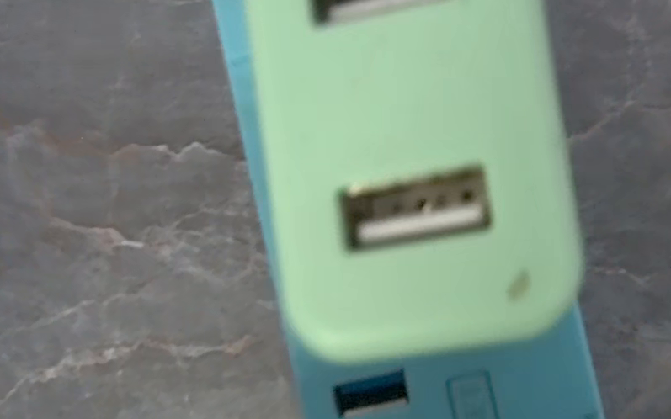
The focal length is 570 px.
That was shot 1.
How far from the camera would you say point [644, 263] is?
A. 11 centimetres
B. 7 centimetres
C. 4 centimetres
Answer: A.
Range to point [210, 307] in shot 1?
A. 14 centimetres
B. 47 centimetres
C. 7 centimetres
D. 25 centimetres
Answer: A.
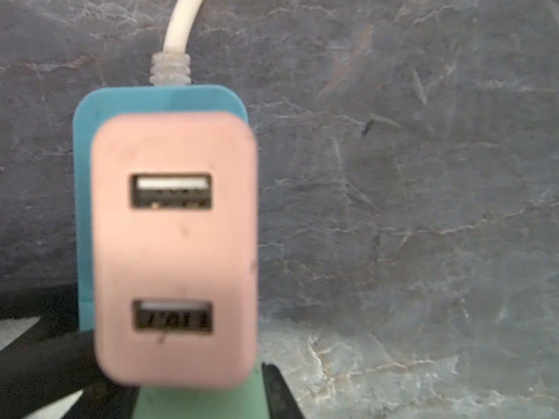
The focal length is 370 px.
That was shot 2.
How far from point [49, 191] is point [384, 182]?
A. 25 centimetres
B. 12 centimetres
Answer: B.
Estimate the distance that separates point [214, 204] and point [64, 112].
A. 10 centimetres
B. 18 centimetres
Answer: A.
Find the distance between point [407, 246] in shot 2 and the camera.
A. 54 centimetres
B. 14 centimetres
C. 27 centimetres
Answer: B.
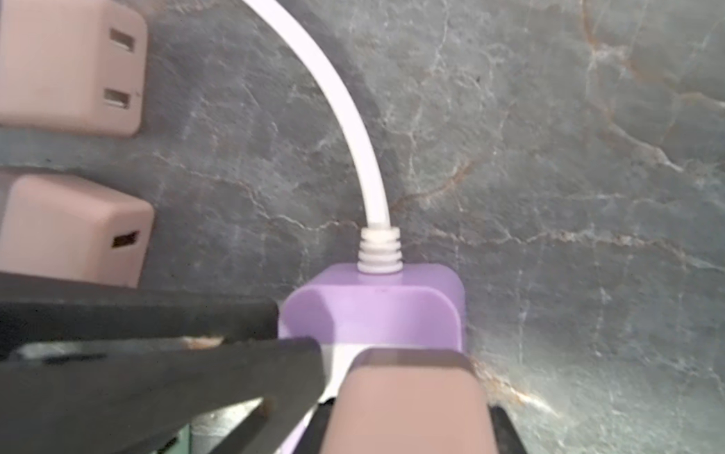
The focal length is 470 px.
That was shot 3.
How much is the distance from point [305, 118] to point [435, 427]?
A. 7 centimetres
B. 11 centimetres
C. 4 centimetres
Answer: B.
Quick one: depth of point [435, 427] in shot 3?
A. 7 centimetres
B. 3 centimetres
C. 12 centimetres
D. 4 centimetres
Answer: A.
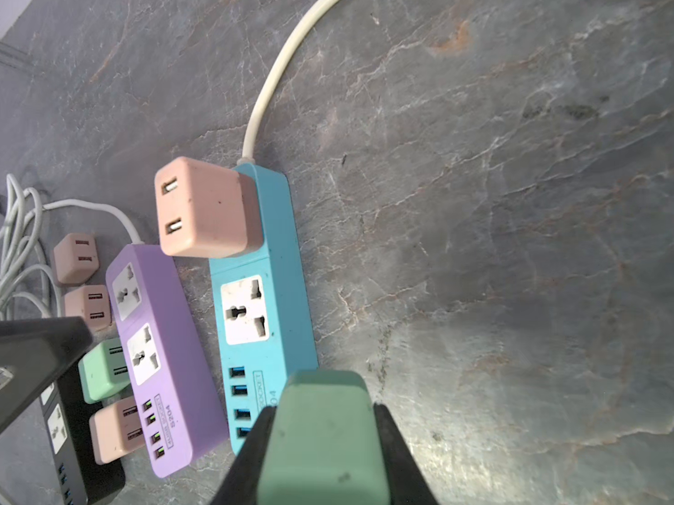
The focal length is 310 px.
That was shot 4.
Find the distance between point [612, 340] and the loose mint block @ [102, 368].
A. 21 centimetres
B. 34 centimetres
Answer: B.
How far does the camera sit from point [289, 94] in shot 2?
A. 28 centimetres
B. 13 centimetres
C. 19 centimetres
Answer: B.
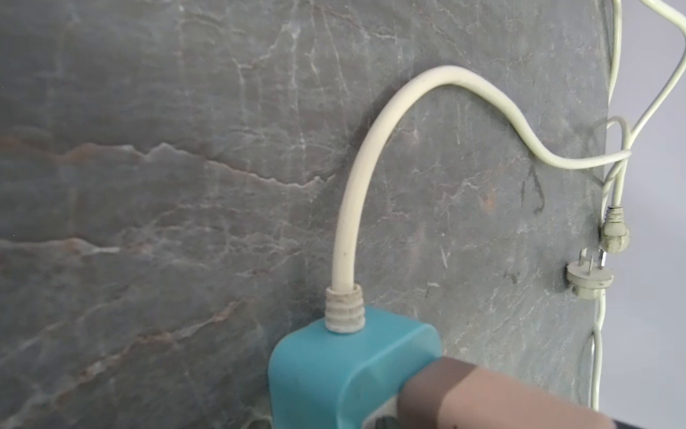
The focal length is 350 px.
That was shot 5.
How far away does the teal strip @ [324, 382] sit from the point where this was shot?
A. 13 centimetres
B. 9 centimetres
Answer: B.
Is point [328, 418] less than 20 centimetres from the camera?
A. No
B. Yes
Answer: B.
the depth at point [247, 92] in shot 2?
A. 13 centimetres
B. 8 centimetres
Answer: A.
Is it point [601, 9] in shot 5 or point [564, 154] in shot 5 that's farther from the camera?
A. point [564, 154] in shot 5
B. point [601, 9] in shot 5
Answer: B.
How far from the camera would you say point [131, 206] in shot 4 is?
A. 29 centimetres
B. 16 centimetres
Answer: A.
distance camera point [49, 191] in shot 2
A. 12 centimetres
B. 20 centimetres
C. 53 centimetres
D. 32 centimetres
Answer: A.
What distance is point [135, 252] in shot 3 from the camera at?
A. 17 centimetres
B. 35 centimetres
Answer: A.
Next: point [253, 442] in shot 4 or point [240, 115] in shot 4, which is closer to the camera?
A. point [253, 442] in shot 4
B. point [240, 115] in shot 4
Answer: A.
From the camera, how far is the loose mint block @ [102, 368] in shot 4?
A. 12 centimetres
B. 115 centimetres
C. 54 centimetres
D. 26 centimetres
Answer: D.
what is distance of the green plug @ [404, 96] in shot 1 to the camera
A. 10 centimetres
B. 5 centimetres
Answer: B.
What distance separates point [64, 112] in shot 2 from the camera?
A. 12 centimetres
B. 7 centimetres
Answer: A.
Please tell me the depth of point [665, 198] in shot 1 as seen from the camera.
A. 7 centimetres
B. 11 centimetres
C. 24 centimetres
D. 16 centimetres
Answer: B.
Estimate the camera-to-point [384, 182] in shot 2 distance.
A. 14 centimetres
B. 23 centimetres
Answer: A.
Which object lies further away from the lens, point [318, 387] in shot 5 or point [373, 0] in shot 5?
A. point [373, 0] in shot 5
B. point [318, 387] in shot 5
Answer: A.
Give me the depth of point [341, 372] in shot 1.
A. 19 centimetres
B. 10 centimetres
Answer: B.
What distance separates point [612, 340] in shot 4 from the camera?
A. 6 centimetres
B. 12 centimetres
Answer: B.
